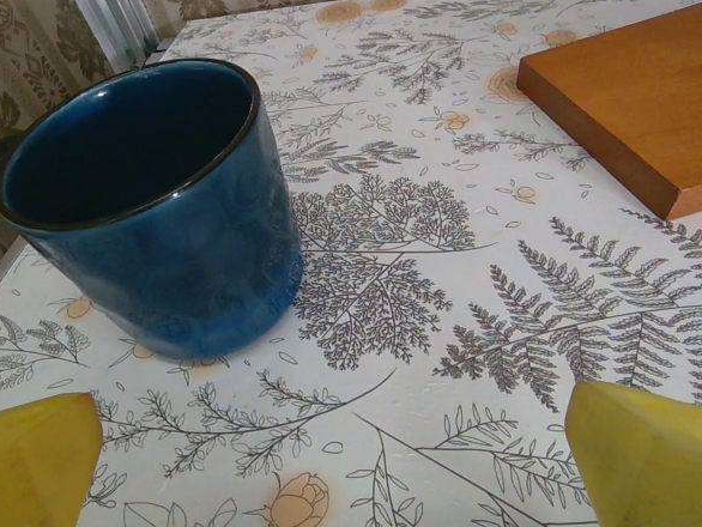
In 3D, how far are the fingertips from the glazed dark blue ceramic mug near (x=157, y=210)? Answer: About 6.8 cm from the glazed dark blue ceramic mug near (x=157, y=210).
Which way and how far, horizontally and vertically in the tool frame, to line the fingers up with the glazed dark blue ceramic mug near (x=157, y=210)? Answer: In the tool frame, pointing the fingers straight at the glazed dark blue ceramic mug near (x=157, y=210) calls for a shift of 4.5 cm to the left and 2.6 cm up.
